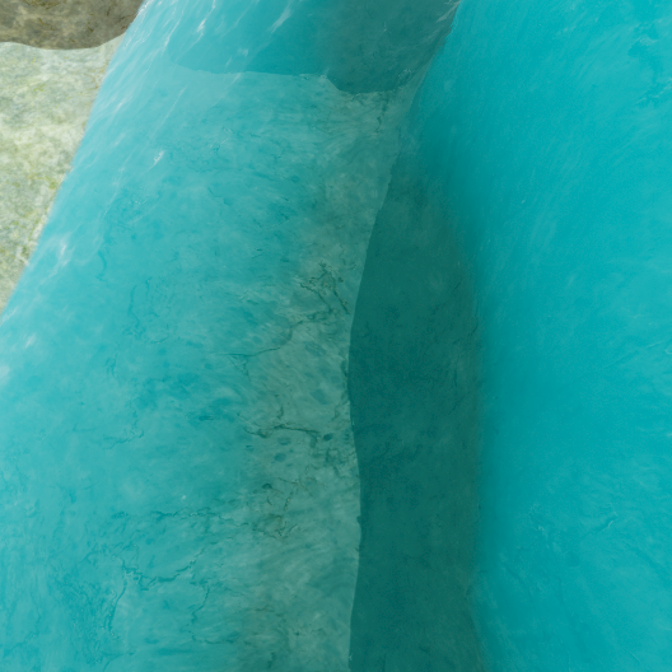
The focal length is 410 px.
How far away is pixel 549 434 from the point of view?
15.2ft

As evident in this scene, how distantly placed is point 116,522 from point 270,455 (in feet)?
11.4

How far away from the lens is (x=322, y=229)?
11281 millimetres

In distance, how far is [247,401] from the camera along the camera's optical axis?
10067 mm

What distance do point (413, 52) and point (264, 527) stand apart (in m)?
14.3

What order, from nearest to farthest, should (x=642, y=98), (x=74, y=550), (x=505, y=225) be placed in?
(x=642, y=98) < (x=505, y=225) < (x=74, y=550)

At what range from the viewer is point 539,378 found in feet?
16.6

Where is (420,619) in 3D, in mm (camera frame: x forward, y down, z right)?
(8323, 5662, 1681)

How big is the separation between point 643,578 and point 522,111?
5.63 m

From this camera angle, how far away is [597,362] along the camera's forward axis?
4.11m

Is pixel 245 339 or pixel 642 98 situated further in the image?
pixel 245 339

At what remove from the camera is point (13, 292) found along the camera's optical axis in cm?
981

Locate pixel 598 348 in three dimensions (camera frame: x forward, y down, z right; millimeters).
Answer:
(4112, 116, 2610)

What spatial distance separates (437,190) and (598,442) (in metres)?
6.87

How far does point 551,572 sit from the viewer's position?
4249 millimetres

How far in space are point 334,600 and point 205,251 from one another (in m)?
8.72

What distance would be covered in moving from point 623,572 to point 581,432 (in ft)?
4.00

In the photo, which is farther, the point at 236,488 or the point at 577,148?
the point at 236,488

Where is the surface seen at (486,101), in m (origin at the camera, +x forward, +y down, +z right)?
(6.80, -3.94, 2.52)

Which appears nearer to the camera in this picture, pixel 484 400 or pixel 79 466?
pixel 484 400

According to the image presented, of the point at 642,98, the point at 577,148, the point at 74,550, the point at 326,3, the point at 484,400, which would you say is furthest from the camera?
the point at 326,3

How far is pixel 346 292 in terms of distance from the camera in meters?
11.3

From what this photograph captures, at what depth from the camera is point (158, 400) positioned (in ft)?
30.7
